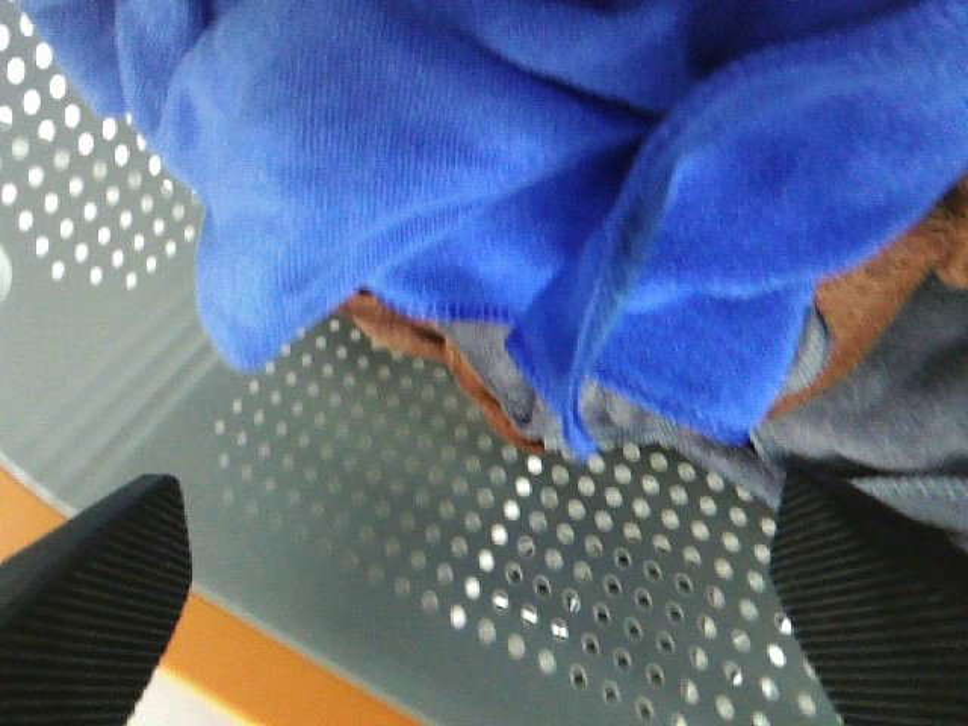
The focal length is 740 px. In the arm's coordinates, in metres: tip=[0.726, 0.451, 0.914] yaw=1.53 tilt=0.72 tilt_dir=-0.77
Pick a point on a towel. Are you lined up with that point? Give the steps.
Towel: at (499, 182)
Spot straight below the gripper: (567, 387)
Error right in the picture ~ -0.033 m
Error up in the picture ~ 0.013 m
Picture right, in the arm's axes = (cos(yaw), sin(yaw)) = (cos(1.53), sin(1.53)) = (0.041, 0.999)
Picture up, in the arm's axes = (-sin(yaw), cos(yaw)) = (-0.999, 0.041)
Move = error right * picture right + error up * picture up = -0.033 * (0.041, 0.999) + 0.013 * (-0.999, 0.041) = (-0.014, -0.032) m
Goal = tip + move = (0.726, 0.451) + (-0.014, -0.032) = (0.712, 0.419) m
Length of the move = sqrt((-0.014)**2 + (-0.032)**2) = 0.035 m
Lined up (within 0.02 m)? 0.035 >= 0.02, so no
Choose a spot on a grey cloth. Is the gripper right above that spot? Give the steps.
Grey cloth: at (894, 424)
Spot straight below the gripper: (567, 387)
Error right in the picture ~ 0.068 m
Error up in the picture ~ -0.054 m
Picture right, in the arm's axes = (cos(yaw), sin(yaw)) = (cos(1.53), sin(1.53)) = (0.041, 0.999)
Picture up, in the arm's axes = (-sin(yaw), cos(yaw)) = (-0.999, 0.041)
Move = error right * picture right + error up * picture up = 0.068 * (0.041, 0.999) + (-0.054) * (-0.999, 0.041) = (0.057, 0.066) m
Goal = tip + move = (0.726, 0.451) + (0.057, 0.066) = (0.783, 0.517) m
Length of the move = sqrt(0.057**2 + 0.066**2) = 0.087 m
Lined up (within 0.02 m)? 0.087 >= 0.02, so no
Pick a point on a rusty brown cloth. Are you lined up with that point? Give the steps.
Rusty brown cloth: at (894, 289)
Spot straight below the gripper: (567, 387)
Error right in the picture ~ 0.051 m
Error up in the picture ~ -0.018 m (measured parallel to the ground, though from here the point appears above the landing spot)
Picture right, in the arm's axes = (cos(yaw), sin(yaw)) = (cos(1.53), sin(1.53)) = (0.041, 0.999)
Picture up, in the arm's axes = (-sin(yaw), cos(yaw)) = (-0.999, 0.041)
Move = error right * picture right + error up * picture up = 0.051 * (0.041, 0.999) + (-0.018) * (-0.999, 0.041) = (0.020, 0.050) m
Goal = tip + move = (0.726, 0.451) + (0.020, 0.050) = (0.746, 0.501) m
Length of the move = sqrt(0.020**2 + 0.050**2) = 0.054 m
Lined up (within 0.02 m)? 0.054 >= 0.02, so no
